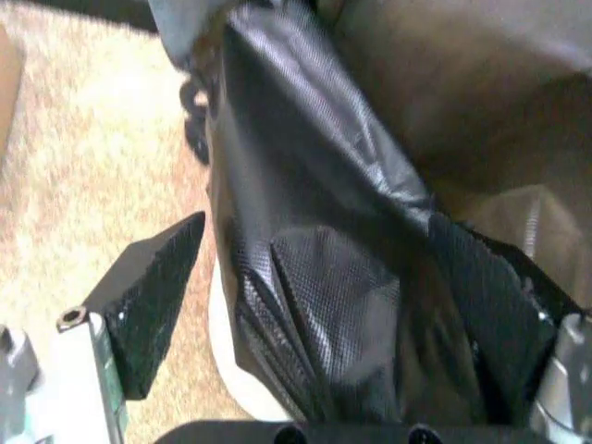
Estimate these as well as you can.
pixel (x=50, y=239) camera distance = 0.338 m.
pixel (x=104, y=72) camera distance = 0.414 m.
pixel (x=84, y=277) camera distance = 0.340 m.
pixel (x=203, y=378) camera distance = 0.342 m.
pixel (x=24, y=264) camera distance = 0.322 m.
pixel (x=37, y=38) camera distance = 0.392 m.
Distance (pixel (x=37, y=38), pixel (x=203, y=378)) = 0.401 m.
